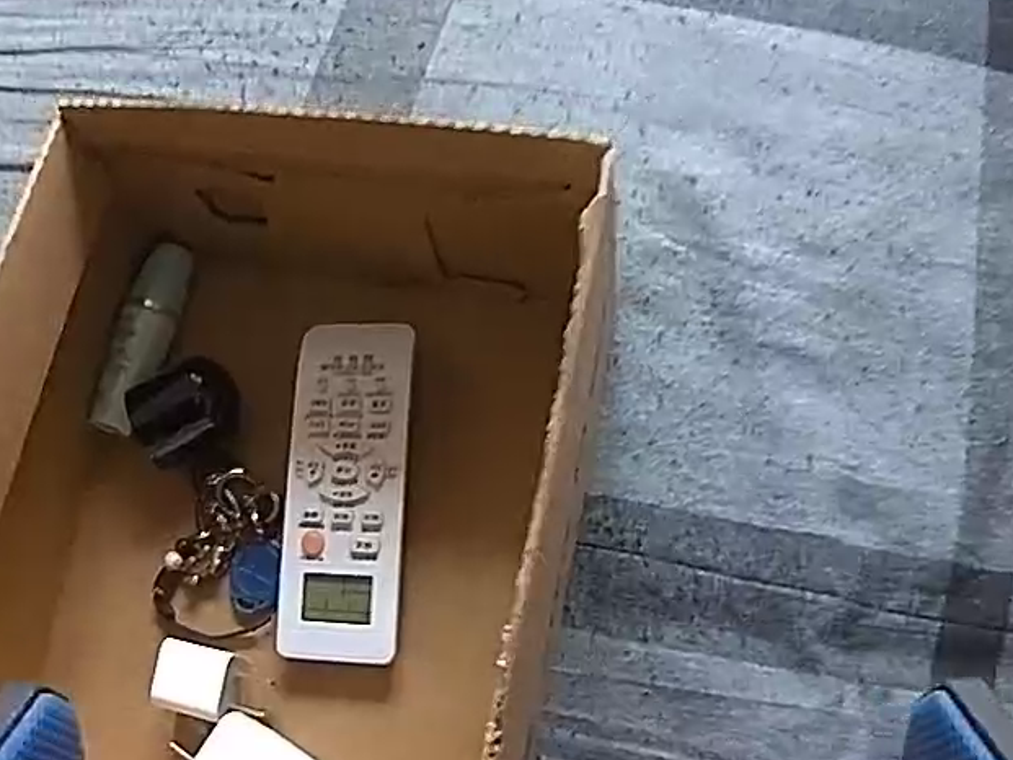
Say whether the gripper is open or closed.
open
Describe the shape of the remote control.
long rounded rectangle
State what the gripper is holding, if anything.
nothing
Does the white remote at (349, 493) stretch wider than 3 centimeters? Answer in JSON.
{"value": true}
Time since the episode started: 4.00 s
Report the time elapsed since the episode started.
4.00 s
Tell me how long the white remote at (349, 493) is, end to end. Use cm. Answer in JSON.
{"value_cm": 13.5}
